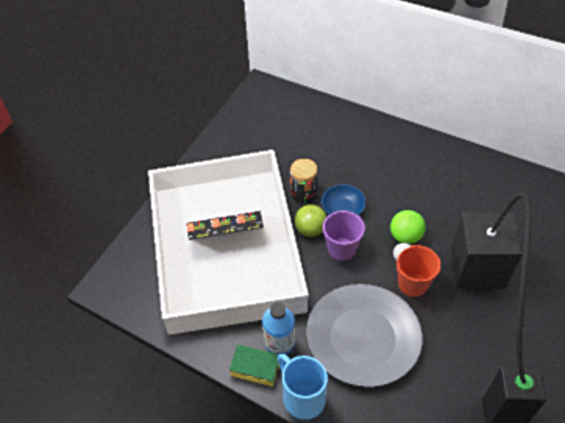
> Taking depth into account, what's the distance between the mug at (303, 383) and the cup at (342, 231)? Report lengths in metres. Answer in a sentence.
That's roughly 0.36 m.
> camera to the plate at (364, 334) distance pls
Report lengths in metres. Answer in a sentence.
I'd say 1.42 m.
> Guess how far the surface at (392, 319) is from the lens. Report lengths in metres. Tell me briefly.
Looks like 1.44 m.
